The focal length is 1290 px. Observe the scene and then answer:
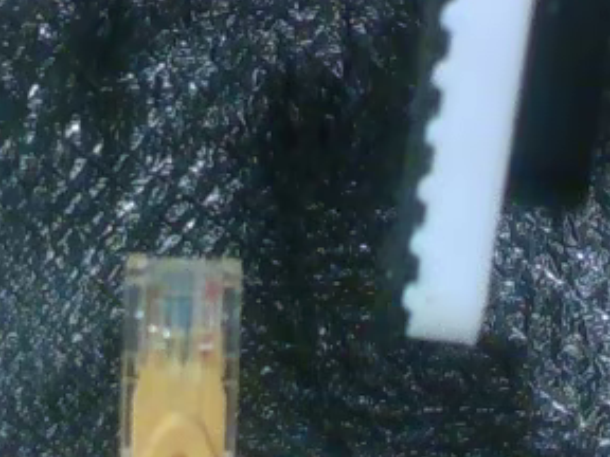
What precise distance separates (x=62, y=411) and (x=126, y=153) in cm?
7.7

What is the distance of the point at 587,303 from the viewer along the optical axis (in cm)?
35.7

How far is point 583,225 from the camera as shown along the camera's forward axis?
0.358m

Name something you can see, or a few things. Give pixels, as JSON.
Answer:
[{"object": "clear plug", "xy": [176, 322]}]

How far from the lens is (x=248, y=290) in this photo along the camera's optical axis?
14.34 inches

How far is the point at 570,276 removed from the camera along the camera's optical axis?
14.07 inches

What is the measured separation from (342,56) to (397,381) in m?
0.093

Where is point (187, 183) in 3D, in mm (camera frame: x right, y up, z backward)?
(-34, 13, -368)

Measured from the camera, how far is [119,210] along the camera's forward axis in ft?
1.212

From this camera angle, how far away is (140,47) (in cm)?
37.2

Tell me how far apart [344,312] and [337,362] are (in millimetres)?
14

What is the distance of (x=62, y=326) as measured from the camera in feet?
1.206

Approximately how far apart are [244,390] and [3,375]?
7.1 centimetres

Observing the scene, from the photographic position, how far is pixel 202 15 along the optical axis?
37.1 cm

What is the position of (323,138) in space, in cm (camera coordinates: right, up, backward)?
(0.5, 2.5, -36.6)
